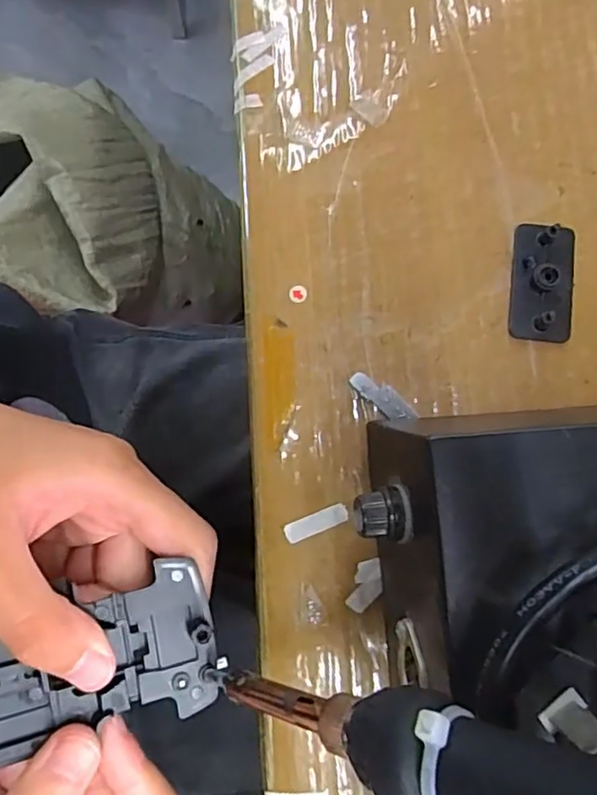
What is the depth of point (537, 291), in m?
0.195
